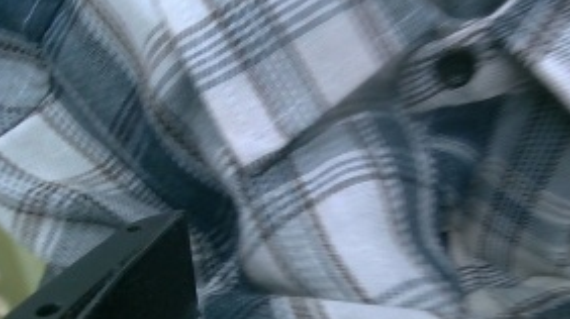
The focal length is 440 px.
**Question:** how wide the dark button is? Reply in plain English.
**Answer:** Somewhere near 10 millimetres.

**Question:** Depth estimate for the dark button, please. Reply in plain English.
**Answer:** About 114 millimetres from the camera.

